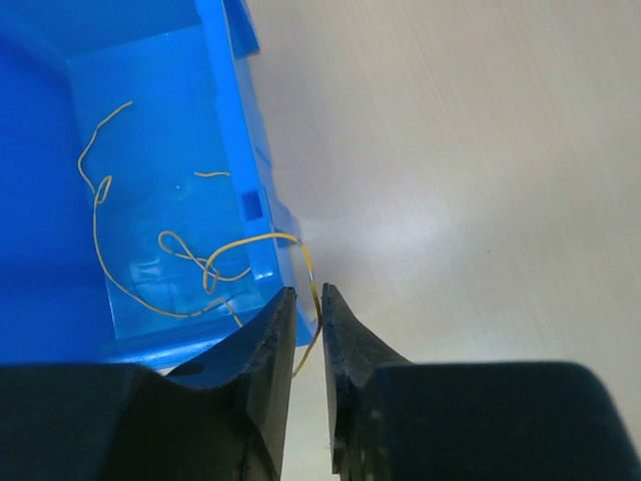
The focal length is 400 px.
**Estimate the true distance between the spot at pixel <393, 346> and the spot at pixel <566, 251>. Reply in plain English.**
Close to 232 millimeters.

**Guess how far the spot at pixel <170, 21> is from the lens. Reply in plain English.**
Depth: 272 millimeters.

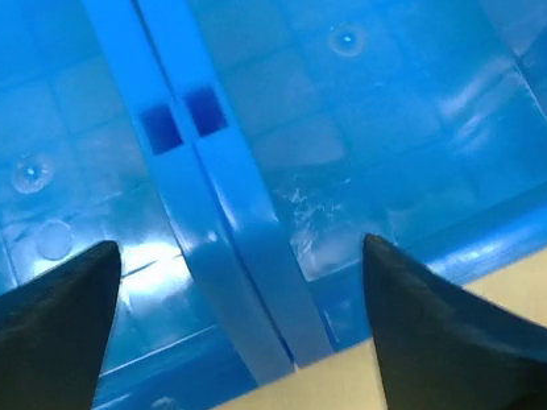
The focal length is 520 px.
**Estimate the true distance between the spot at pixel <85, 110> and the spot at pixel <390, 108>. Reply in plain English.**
Close to 138 millimeters.

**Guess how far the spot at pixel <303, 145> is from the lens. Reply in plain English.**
Depth: 229 millimeters.

